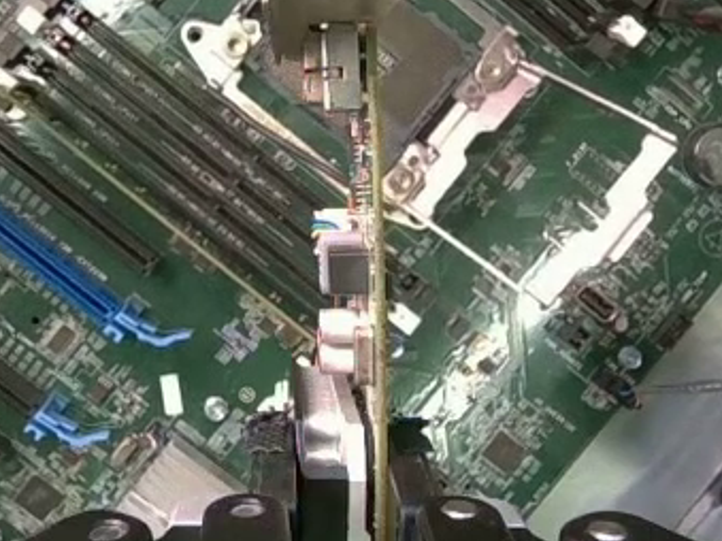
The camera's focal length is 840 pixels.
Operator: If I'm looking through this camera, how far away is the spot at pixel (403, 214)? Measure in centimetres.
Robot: 27.8 centimetres
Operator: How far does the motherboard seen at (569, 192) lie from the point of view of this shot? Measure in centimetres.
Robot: 28.6 centimetres
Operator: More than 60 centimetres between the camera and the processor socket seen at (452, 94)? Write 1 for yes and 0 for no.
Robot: 0
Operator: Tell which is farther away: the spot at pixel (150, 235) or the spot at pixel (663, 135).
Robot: the spot at pixel (150, 235)
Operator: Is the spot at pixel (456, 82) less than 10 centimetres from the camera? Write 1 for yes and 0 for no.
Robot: 0
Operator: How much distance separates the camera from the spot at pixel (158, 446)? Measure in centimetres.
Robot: 28.0 centimetres
